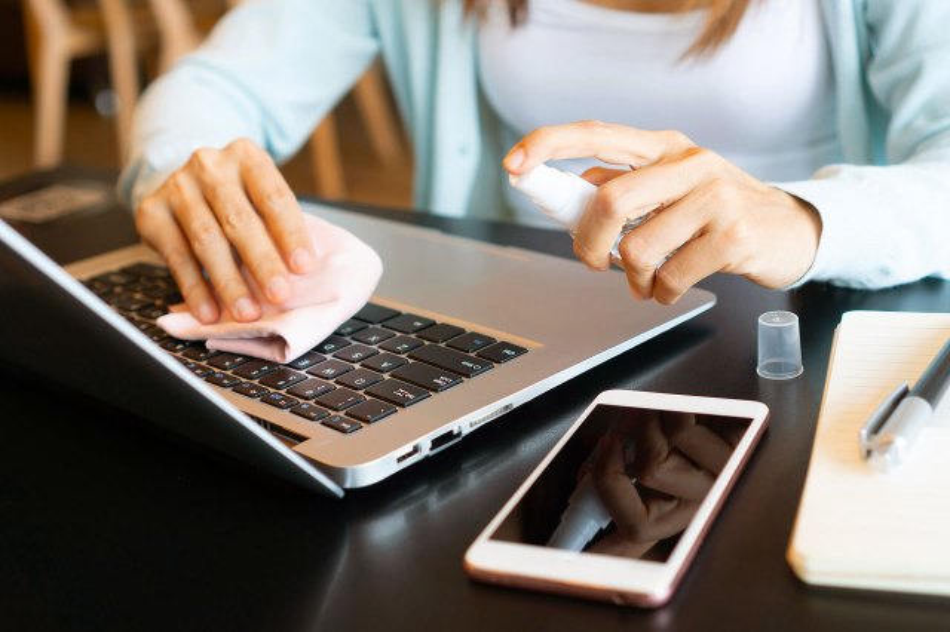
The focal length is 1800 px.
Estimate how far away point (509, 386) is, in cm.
83.0
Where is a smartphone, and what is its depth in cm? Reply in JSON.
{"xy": [622, 497], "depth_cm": 73.3}
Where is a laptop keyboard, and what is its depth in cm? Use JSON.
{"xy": [333, 367], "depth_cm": 86.5}
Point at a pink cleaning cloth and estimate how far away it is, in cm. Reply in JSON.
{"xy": [305, 304], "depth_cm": 91.5}
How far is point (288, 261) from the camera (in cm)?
93.7
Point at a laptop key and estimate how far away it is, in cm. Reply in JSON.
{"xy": [450, 359], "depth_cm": 86.2}
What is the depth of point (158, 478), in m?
0.81
